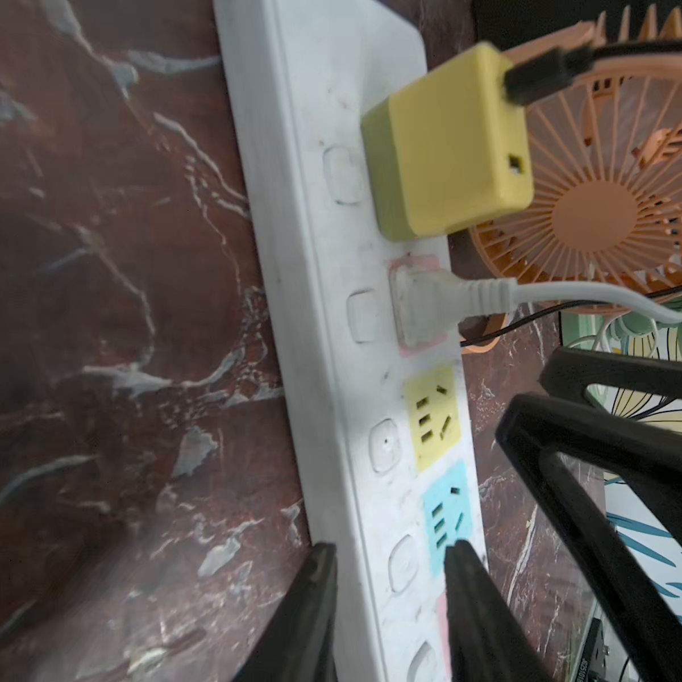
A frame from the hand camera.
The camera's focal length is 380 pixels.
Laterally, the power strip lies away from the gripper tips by 0.022 m left.
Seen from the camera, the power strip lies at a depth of 0.114 m.
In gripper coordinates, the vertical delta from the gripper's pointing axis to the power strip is 0.107 m up.
